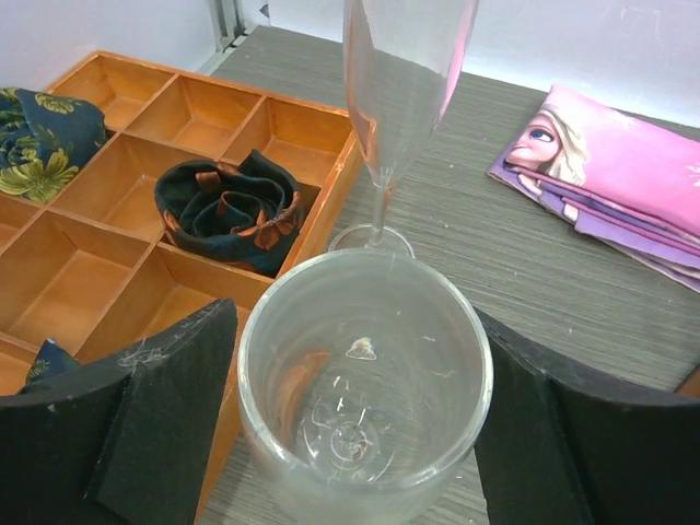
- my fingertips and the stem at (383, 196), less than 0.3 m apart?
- yes
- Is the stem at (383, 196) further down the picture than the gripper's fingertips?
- no
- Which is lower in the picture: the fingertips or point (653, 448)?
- point (653, 448)
